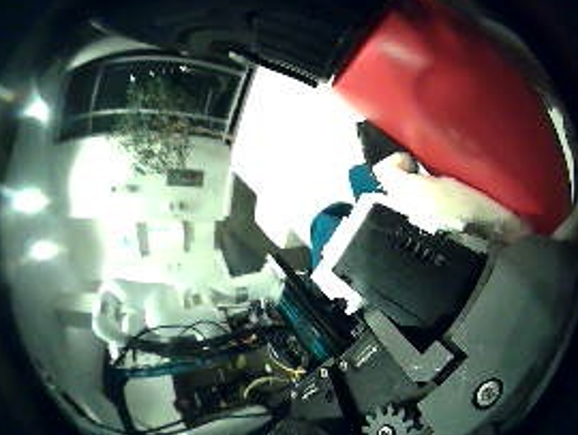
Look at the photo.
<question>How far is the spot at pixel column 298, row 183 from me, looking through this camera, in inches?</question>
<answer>I'd estimate 23.1 inches.</answer>
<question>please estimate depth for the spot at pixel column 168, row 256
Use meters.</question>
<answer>About 3.397 meters.</answer>
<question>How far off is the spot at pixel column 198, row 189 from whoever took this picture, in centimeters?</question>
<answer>Its depth is about 315.8 centimeters.</answer>
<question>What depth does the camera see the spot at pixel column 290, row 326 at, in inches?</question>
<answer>The camera is 20.4 inches from the spot at pixel column 290, row 326.</answer>
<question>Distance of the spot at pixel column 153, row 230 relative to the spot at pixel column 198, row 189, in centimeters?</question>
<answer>144.7 centimeters</answer>
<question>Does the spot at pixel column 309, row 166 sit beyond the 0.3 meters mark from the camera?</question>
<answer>Yes</answer>
